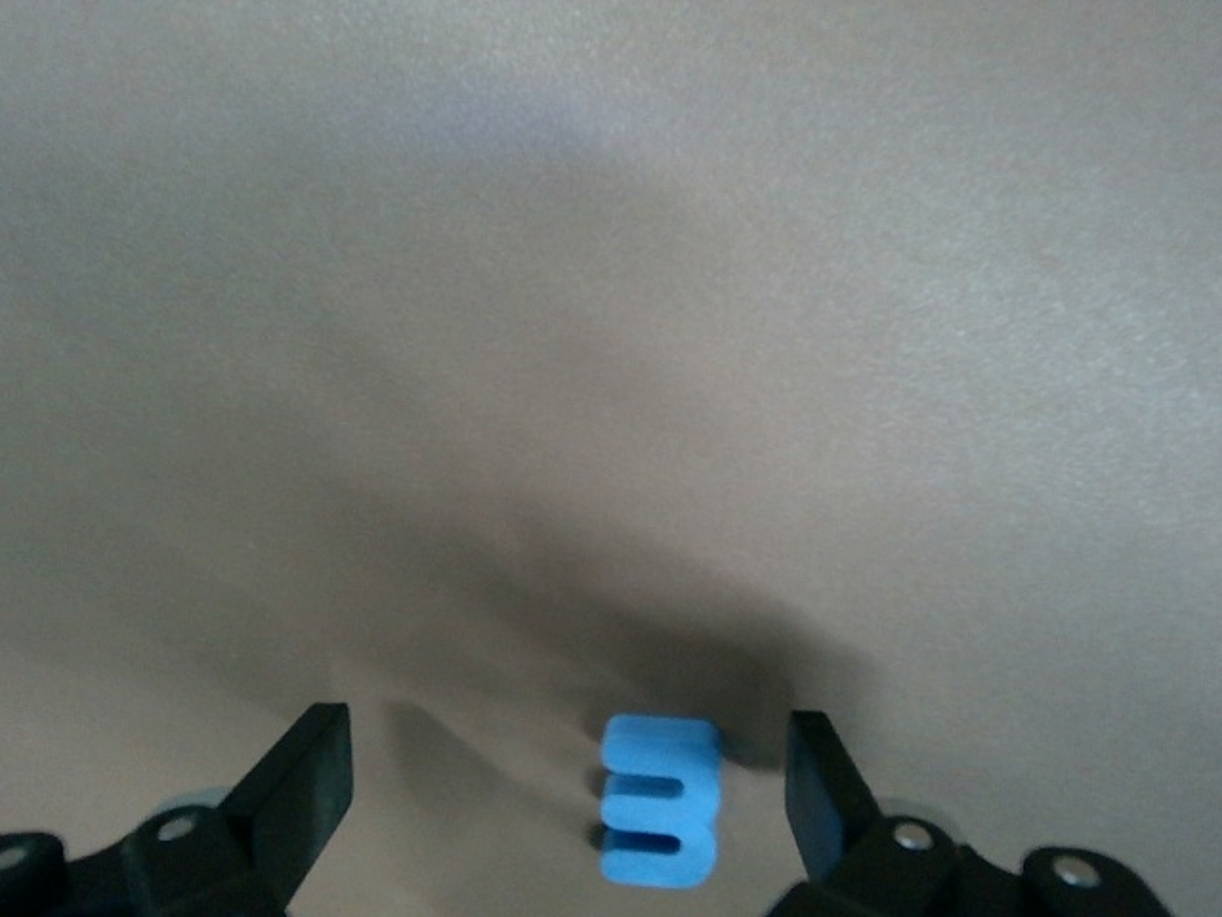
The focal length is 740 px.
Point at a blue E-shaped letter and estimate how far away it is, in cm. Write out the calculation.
Position in the image: (657, 805)
Opposite edges: (602, 800), (720, 804)
Size in pixels = √((720 − 602)² + (804 − 800)²) = 118 px
Actual size ≈ 2.3 cm
Distance from the camera = focal length × actual size / size in pixels = 740 × 2.3 / 118 = 14.4 cm
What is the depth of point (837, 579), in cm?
14.1
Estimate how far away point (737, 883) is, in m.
0.161
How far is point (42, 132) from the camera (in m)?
0.135
